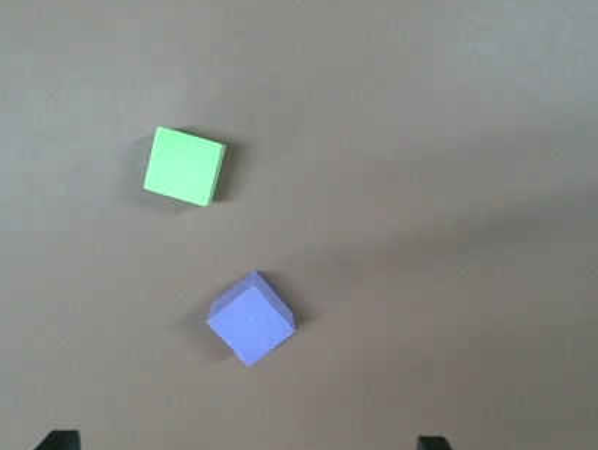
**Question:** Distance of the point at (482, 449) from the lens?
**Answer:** I'd say 64.3 cm.

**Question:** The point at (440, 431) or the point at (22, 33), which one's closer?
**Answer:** Looks like the point at (22, 33).

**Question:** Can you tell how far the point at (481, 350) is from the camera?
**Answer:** Somewhere near 62.6 cm.

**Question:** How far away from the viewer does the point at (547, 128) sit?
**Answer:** About 59.5 cm from the camera.

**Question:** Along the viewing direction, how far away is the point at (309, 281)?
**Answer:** The depth is 60.4 cm.

